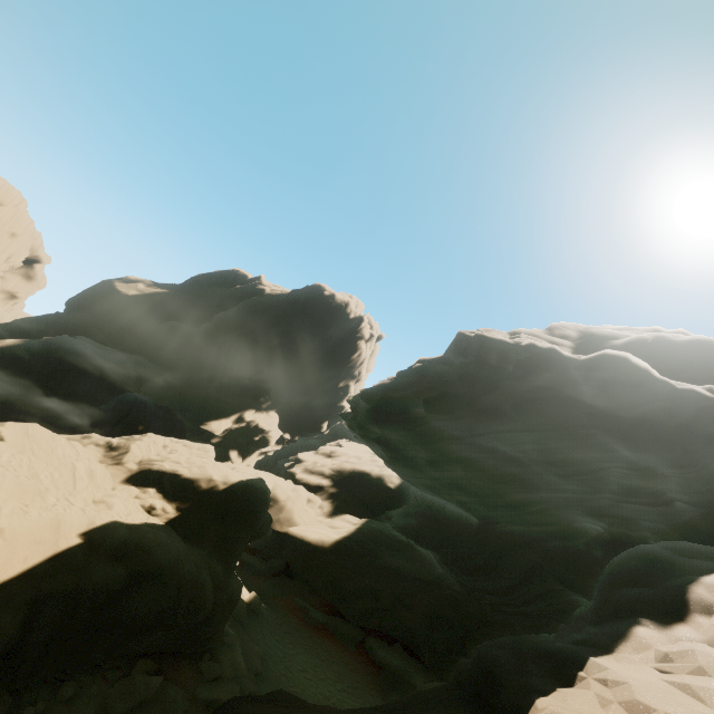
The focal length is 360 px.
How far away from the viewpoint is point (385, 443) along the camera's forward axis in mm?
18000

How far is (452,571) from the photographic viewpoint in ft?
74.7

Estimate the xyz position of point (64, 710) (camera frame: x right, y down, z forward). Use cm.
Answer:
(-811, 977, 988)

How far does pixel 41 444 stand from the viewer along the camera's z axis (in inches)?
604

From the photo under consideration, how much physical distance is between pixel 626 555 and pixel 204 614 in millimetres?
13322

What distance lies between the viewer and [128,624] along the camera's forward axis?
10.9 m

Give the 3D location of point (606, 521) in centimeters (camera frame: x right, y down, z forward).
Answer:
(1332, 879, 1908)

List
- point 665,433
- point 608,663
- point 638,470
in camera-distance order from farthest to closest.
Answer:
point 638,470 → point 665,433 → point 608,663

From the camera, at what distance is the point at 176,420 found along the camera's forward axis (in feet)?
124

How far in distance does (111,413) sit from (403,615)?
1122 inches

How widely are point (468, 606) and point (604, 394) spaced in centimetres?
1662

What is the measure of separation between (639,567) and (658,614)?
1933mm

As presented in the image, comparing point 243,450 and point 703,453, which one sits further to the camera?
point 243,450

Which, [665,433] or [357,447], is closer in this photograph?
[665,433]

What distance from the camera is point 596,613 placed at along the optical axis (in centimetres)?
769

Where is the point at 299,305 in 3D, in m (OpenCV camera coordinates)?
(-7.40, -6.68, 46.00)

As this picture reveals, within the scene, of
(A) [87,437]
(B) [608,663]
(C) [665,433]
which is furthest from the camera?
(A) [87,437]

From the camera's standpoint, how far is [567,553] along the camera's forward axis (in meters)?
20.9

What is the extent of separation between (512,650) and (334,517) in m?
30.4

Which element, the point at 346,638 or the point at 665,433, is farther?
the point at 346,638

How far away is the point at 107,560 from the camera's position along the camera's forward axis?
11.5 metres

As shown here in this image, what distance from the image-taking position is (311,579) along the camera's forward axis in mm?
27141

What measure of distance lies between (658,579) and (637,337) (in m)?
18.4
